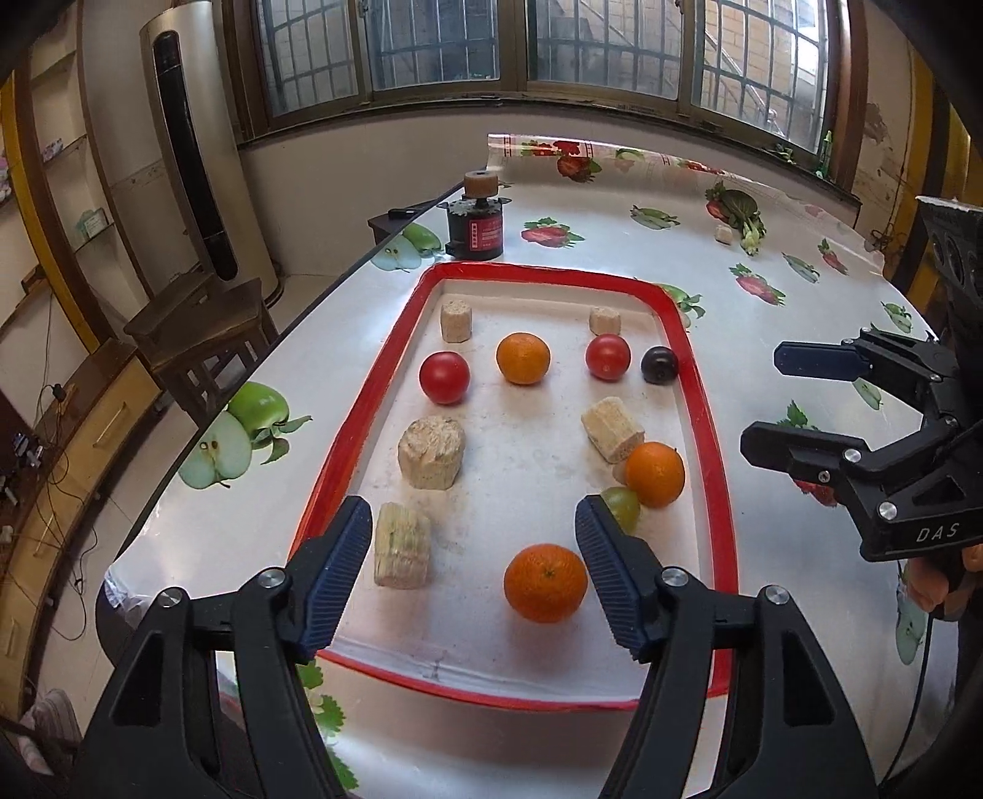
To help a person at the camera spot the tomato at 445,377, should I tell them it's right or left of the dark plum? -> left
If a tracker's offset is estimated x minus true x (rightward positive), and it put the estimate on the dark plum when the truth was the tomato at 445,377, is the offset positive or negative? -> positive
